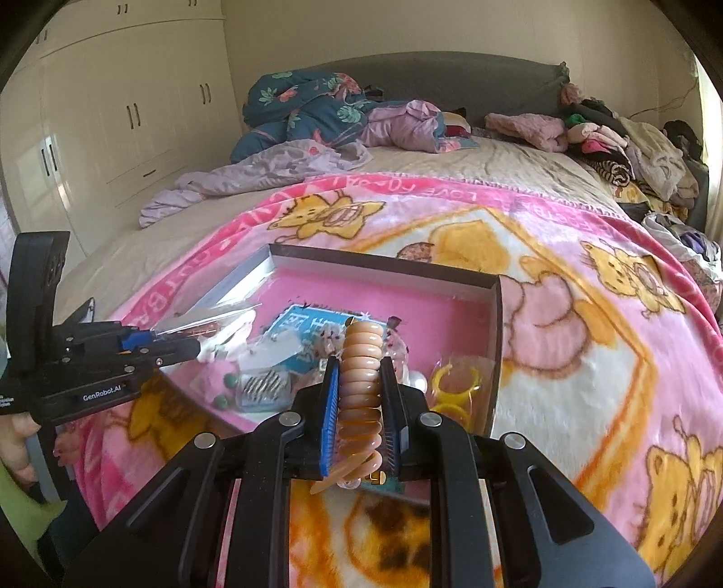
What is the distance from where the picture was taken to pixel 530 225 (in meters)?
0.421

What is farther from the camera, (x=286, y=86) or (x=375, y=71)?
(x=375, y=71)

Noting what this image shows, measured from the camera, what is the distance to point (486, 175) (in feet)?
2.350

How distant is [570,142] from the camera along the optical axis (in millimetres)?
1026

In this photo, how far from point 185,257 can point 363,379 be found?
505mm

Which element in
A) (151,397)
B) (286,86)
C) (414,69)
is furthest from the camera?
(414,69)

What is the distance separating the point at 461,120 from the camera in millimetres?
1396

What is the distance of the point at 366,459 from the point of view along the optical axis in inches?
4.00

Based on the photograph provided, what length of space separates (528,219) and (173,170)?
2538 mm

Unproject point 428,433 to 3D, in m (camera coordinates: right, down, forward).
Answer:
(0.019, 0.038, 0.068)

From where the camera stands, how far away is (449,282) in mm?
291

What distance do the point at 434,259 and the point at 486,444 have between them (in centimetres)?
31.6

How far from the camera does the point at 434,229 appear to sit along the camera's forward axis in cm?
42.0

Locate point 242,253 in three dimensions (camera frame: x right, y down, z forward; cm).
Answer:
(-19.6, -7.3, 43.5)

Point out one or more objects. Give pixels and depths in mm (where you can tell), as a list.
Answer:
- pink blanket (588, 353): 208 mm
- tan spiral hair tie (362, 376)
- clear sleeve (213, 317)
- box (497, 317): 227 mm

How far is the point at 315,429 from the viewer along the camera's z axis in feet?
0.236

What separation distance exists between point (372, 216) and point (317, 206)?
142 mm

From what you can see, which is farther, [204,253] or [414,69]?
[414,69]
